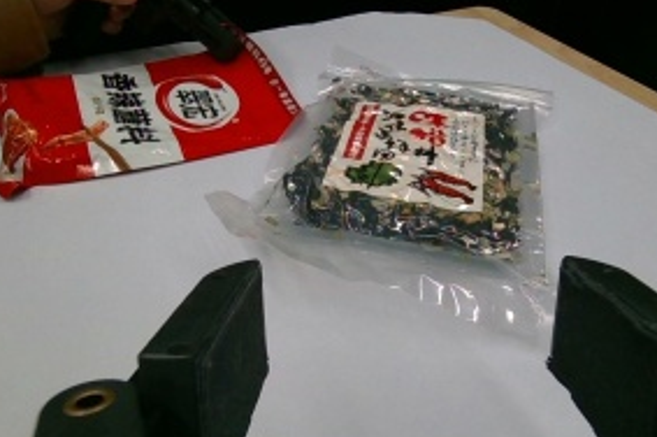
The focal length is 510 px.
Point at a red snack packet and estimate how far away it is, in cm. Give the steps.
Pixel: (189, 108)
Edge pixels: (0, 137), (288, 91)
Apparent size = √((288 - 0)² + (137 - 91)²) = 292 px
Actual size ≈ 21.1 cm
Distance = focal length × actual size / apparent size = 510 × 21.1 / 292 = 36.9 cm
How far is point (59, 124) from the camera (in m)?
0.363
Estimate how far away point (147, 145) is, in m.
0.362
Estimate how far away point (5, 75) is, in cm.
40.5
